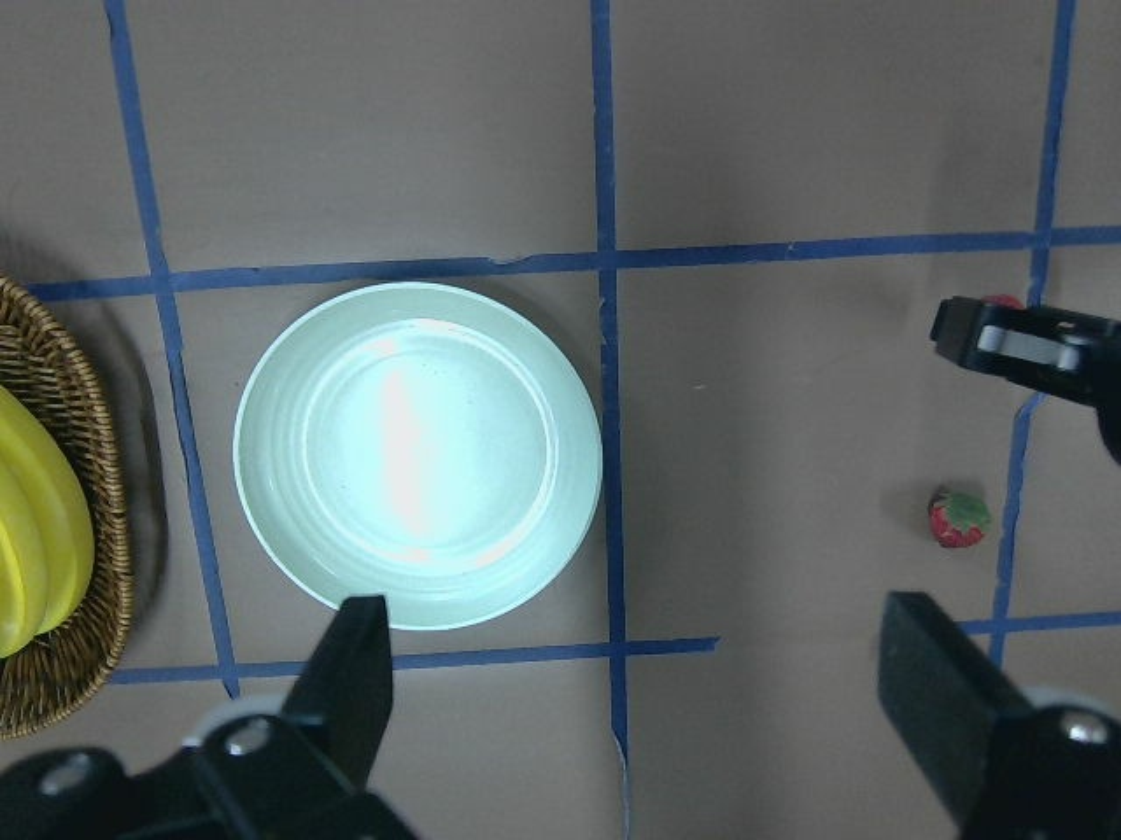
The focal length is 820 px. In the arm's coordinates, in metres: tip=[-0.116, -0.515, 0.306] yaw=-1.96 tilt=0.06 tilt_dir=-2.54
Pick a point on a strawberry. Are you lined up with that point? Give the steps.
Strawberry: at (958, 515)
Going straight down, the gripper lands at: (578, 356)
Offset right in the picture ≈ 0.215 m
Offset up in the picture ≈ -0.095 m
Picture right, in the arm's axes = (cos(yaw), sin(yaw)) = (cos(-1.96), sin(-1.96)) = (-0.379, -0.925)
Picture up, in the arm's axes = (-sin(yaw), cos(yaw)) = (0.925, -0.379)
Move = offset right × picture right + offset up × picture up = 0.215 × (-0.379, -0.925) + (-0.095) × (0.925, -0.379) = (-0.169, -0.163) m
New position = tip + move = (-0.116, -0.515) + (-0.169, -0.163) = (-0.285, -0.678) m
Length of the move = √((-0.169)² + (-0.163)²) = 0.235 m
Lined up (within 0.02 m)? 0.235 ≥ 0.02, so no
